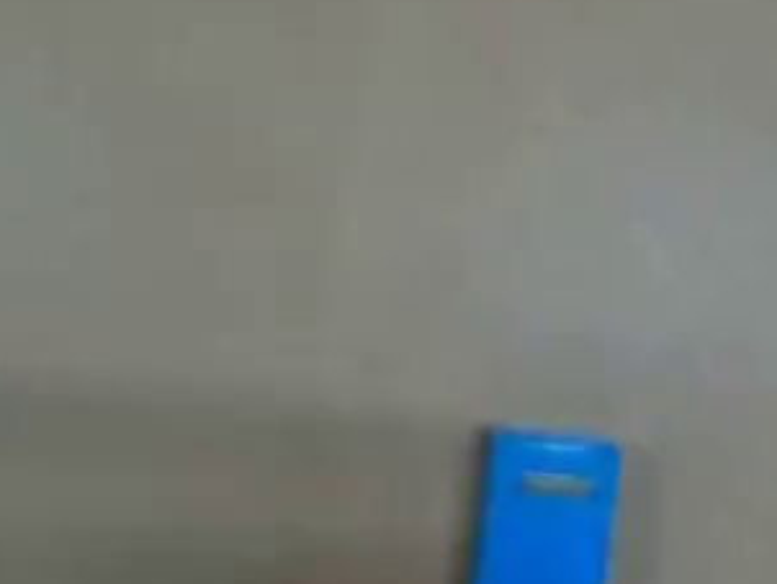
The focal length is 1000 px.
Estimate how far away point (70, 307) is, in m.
0.425
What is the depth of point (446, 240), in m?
0.427
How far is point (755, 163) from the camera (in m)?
0.430
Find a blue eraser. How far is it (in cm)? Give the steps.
Location: (549, 484)
Opposite edges: (473, 559), (606, 576)
Size in pixels = √((606 - 473)² + (576 - 559)²) = 134 px
Actual size ≈ 5.3 cm
Distance from the camera = focal length × actual size / size in pixels = 1000 × 5.3 / 134 = 39.6 cm
